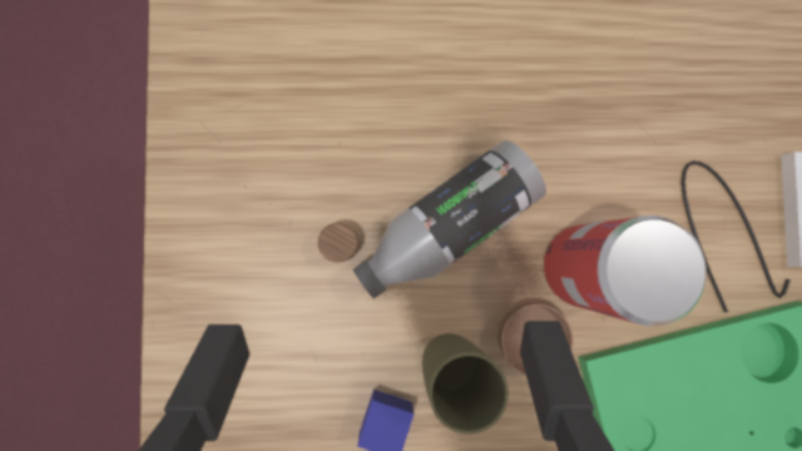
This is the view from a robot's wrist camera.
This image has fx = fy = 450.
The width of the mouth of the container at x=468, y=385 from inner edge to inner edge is 50 mm.
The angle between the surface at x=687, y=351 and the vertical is 90°.
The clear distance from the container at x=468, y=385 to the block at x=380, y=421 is 21 mm.
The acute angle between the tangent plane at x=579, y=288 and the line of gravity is 0°.
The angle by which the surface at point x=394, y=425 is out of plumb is 90°.
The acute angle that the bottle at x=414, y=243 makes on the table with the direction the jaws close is 35°.
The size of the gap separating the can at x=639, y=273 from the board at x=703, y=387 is 40 mm.
